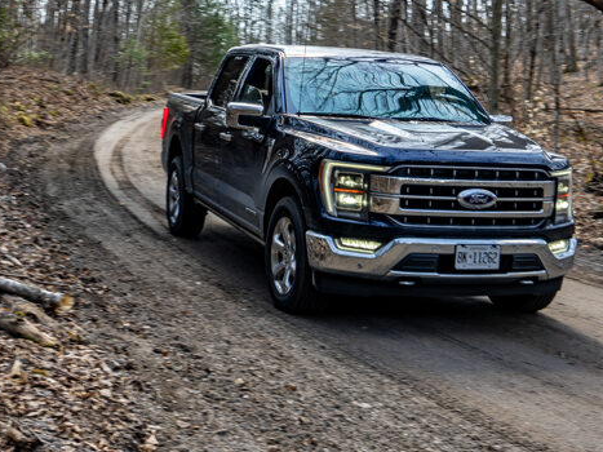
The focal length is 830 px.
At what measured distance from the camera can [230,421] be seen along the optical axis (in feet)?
14.4

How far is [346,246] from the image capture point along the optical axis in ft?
19.0

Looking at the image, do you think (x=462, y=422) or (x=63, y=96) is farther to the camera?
(x=63, y=96)

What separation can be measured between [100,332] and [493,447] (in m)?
2.89

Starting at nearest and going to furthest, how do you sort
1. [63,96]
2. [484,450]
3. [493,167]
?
[484,450]
[493,167]
[63,96]

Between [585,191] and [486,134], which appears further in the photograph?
[585,191]

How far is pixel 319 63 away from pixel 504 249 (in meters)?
2.58

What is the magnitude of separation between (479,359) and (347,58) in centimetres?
320

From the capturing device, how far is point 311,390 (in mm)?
4864

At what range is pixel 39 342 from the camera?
17.1 feet

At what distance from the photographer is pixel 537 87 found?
16.1 meters

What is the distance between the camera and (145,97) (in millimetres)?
35136

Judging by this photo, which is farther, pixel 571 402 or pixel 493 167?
pixel 493 167

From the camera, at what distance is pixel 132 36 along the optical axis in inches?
1705

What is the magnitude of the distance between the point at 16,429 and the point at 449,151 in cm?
337

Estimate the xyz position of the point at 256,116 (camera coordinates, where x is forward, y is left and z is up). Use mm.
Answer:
(7269, 399, 964)

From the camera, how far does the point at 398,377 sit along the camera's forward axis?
16.9 feet

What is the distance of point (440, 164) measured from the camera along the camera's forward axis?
5.72 m

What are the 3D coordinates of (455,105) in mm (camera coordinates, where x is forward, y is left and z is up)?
(7340, -1363, 1072)

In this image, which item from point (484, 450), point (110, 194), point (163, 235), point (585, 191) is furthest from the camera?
point (585, 191)

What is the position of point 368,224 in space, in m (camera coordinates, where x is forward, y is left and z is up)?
(5.77, -0.47, 0.01)

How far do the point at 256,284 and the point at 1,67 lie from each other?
563 cm

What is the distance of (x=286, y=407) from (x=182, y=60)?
42041 millimetres
